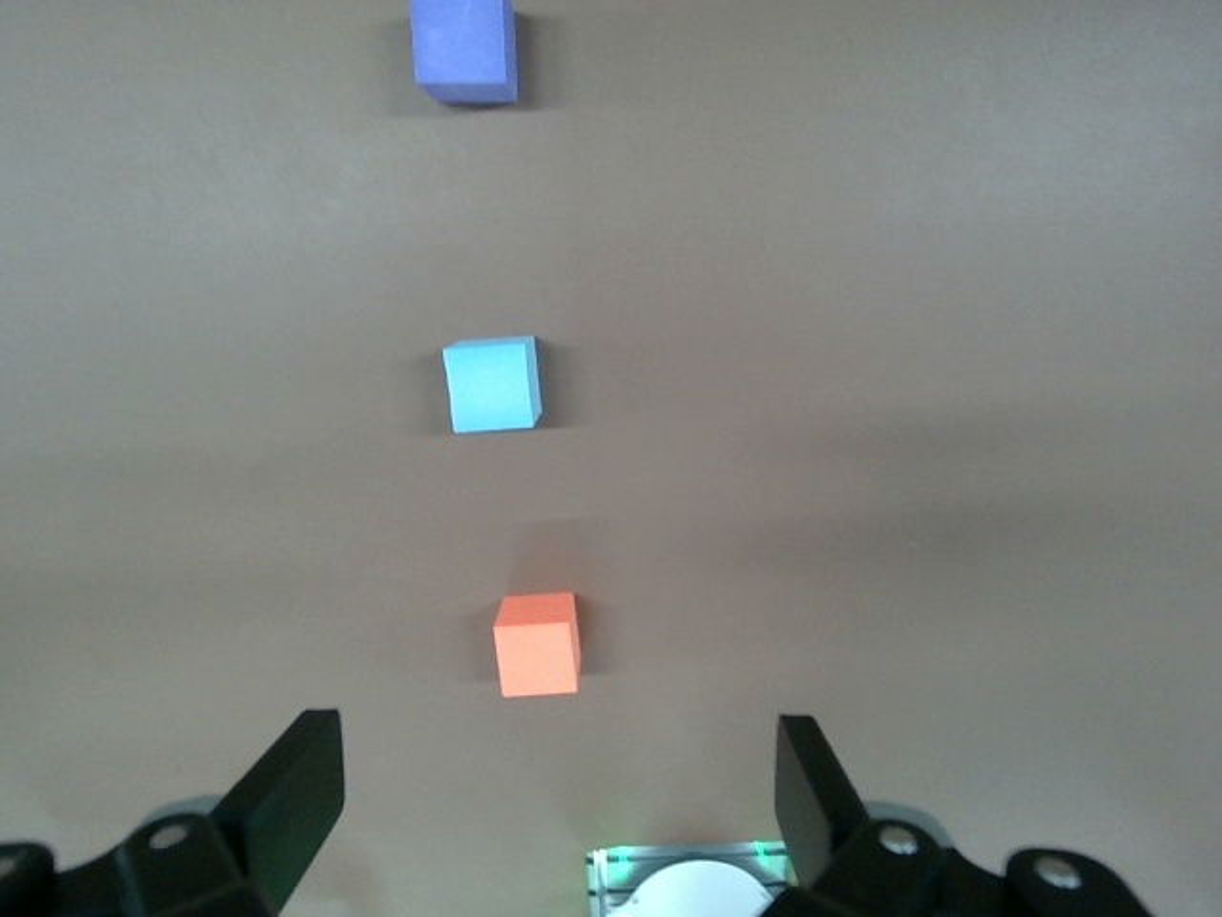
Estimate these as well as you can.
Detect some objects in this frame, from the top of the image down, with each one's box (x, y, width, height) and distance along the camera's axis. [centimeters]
- blue block: [411, 0, 108, 105], 47.5 cm
- blue block: [443, 336, 99, 98], 53.1 cm
- orange cube: [495, 592, 85, 105], 59.1 cm
- green transparent box: [586, 841, 204, 76], 71.8 cm

